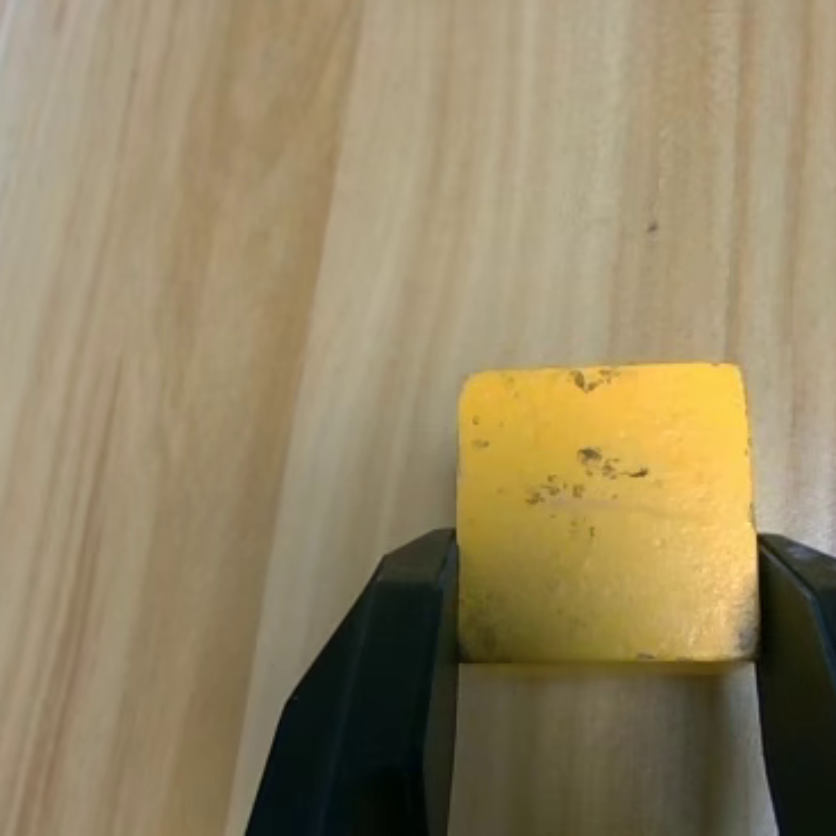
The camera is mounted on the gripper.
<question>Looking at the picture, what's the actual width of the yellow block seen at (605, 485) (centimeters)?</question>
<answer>3.7 cm.</answer>
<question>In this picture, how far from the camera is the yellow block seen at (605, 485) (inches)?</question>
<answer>4.4 in.</answer>
